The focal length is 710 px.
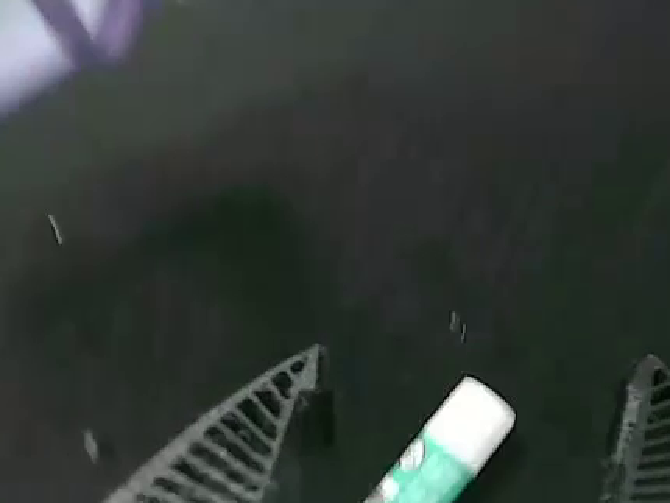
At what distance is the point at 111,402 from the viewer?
0.924ft

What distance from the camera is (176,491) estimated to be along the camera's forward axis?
0.10 meters

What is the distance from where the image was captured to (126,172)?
0.35m

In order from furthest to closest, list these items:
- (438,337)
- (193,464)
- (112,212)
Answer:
(112,212)
(438,337)
(193,464)

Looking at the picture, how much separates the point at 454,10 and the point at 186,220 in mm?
160

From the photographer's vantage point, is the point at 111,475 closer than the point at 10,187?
Yes

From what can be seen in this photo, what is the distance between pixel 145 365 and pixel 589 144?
19.5cm

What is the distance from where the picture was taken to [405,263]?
0.27 meters

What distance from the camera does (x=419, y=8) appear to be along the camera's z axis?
346mm

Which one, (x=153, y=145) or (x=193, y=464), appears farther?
(x=153, y=145)

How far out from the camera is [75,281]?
12.70 inches

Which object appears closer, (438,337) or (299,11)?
(438,337)

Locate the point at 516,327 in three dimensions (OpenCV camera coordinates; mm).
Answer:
(63, 27, 241)

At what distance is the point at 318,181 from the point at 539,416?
0.461 ft

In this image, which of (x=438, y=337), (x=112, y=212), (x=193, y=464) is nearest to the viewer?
(x=193, y=464)

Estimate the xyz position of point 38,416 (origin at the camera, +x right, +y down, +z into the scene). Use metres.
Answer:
(-0.118, 0.066, 0.289)

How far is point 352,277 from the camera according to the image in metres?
0.28

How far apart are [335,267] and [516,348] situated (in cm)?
8.0

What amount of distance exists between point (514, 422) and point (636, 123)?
5.03 inches

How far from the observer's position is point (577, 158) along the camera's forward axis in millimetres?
269

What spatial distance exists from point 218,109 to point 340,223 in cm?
10.4

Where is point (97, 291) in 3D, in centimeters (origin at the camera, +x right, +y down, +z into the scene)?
(-10.3, 1.8, 31.5)

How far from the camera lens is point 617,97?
278 millimetres
